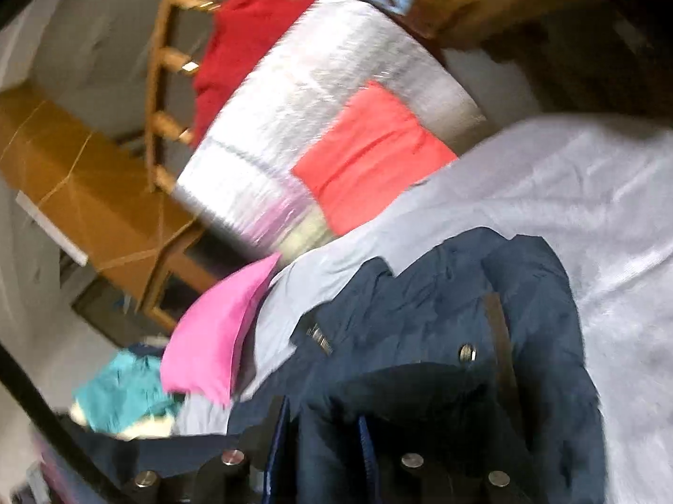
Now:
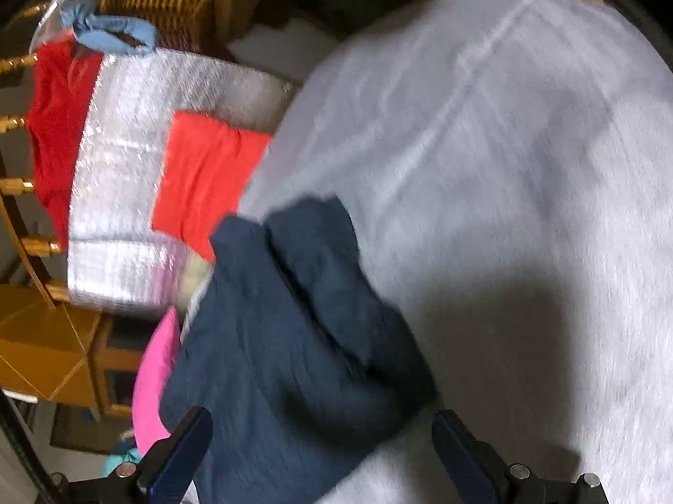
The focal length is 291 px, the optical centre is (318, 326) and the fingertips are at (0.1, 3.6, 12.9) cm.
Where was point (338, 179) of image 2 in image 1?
[557, 237]
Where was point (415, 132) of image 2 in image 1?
[644, 242]
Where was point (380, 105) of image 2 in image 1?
[613, 196]
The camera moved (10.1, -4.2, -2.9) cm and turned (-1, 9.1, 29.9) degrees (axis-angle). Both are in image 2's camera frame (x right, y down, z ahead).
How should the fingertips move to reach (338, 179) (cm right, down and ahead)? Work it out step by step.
In image 1: (557, 237)
Lens distortion: too large to triangulate
Depth by eye ≈ 24.7 cm
Right of the camera ≈ 1.9 cm
Down from the camera ≈ -13.7 cm
From the fingertips = (right, down, depth) − fingertips = (1.9, -13.7, 24.7) − (0.1, 3.6, 12.9) = (1.8, -17.3, 11.8) cm
Between the fingers? no
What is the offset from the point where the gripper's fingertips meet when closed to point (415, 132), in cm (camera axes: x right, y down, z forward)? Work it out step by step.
In image 1: (644, 242)
Lens distortion: too large to triangulate
Depth by eye ≈ 16.7 cm
Right of the camera ≈ 7.1 cm
Down from the camera ≈ -14.1 cm
From the fingertips = (right, down, depth) − fingertips = (7.1, -14.1, 16.7) − (0.1, 3.6, 12.9) = (7.0, -17.7, 3.8) cm
Between the fingers? no
